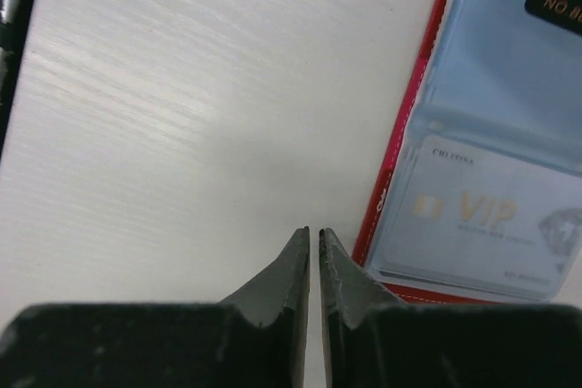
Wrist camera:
Can you estimate how wide the pale VIP card actually is?
Answer: 58 mm
What's the depth of the pale VIP card in this frame?
Answer: 160 mm
